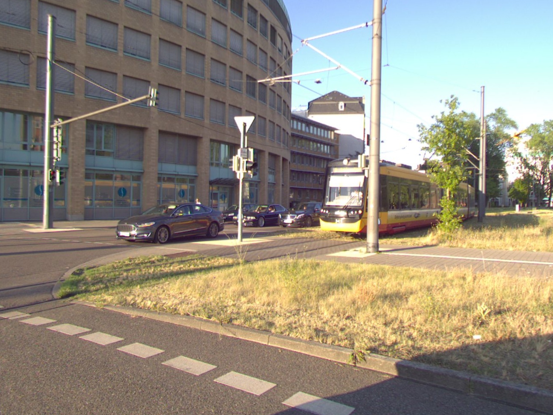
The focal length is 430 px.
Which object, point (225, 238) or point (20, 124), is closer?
point (225, 238)

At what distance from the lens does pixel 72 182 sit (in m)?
28.6

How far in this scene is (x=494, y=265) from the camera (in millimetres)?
9183

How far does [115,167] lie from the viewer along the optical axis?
103 feet

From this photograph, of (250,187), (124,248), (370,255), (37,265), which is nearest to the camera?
(37,265)

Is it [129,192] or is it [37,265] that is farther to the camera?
[129,192]

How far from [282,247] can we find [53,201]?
53.3 ft

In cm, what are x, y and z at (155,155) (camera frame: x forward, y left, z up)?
(3290, 935, 389)

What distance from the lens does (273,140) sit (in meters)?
49.5

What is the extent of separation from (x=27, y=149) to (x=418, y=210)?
89.9 feet

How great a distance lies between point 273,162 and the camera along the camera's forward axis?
51.8 metres

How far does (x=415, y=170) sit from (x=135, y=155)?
2077 centimetres

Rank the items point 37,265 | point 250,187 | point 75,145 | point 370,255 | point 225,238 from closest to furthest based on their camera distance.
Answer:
point 37,265 < point 370,255 < point 225,238 < point 75,145 < point 250,187

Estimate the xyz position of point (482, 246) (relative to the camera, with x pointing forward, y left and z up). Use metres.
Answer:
(13.89, -6.75, -1.24)

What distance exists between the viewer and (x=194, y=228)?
1654 centimetres

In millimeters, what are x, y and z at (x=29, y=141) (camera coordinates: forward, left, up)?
(32064, 18498, 4780)

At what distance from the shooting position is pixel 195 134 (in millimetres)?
36159

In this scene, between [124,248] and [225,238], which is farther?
[225,238]

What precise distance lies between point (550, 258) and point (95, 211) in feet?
92.0

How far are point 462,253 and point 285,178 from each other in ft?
152

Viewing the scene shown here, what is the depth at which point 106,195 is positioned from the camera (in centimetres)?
3097

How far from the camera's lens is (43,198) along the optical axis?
28.2 meters

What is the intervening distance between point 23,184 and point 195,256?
21804mm
